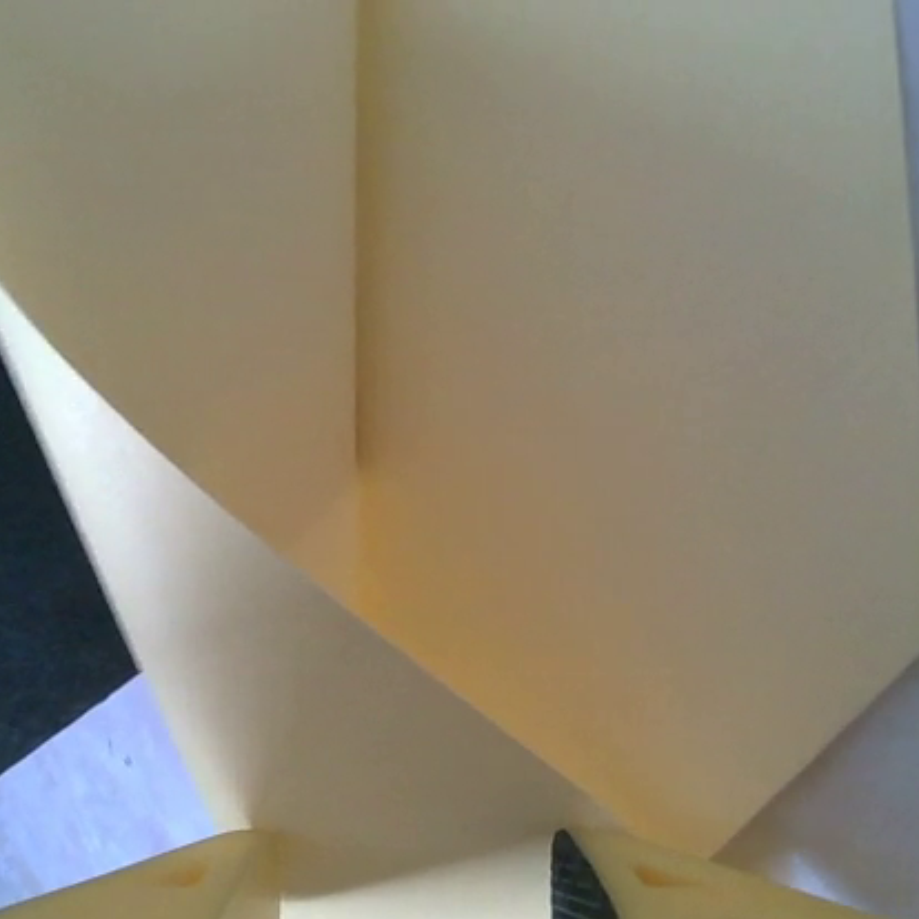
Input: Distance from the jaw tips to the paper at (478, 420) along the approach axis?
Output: around 4.0 centimetres
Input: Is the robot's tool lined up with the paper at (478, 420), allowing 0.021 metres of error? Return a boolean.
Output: false
